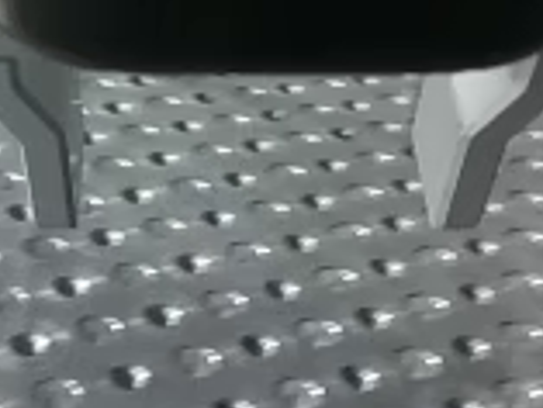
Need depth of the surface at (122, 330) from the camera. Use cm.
20.3 centimeters

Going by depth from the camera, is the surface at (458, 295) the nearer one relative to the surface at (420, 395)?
no

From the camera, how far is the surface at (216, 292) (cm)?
21.9 centimeters

